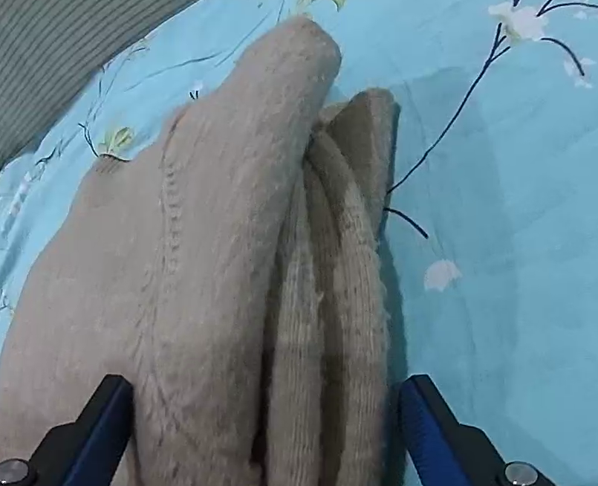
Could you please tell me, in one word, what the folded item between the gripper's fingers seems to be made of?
Knit
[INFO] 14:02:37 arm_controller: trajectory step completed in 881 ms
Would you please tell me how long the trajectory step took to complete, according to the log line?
The trajectory step took 881 ms to complete.
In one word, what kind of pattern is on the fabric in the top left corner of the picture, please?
Stripes
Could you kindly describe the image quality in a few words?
Slightly soft, with muted lighting
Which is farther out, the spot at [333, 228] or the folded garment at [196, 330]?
The spot at [333, 228]
